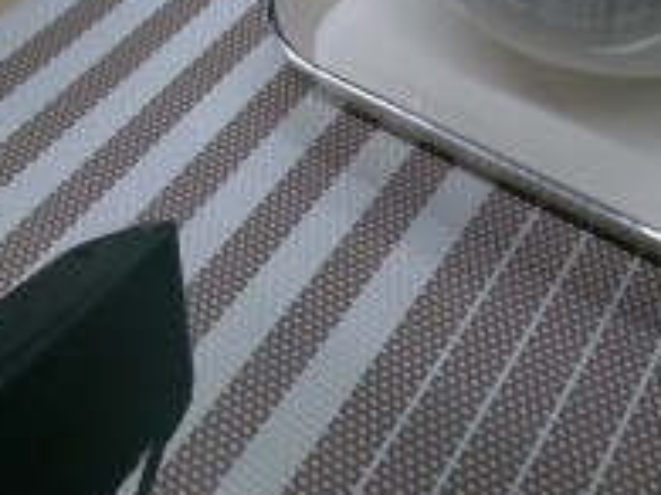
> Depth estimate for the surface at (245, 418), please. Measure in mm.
156 mm
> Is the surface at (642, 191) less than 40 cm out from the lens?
Yep
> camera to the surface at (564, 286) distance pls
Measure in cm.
15.6 cm
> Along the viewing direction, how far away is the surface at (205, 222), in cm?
18.0 cm
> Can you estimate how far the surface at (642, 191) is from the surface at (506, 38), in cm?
4.9 cm
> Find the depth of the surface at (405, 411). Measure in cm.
15.0 cm
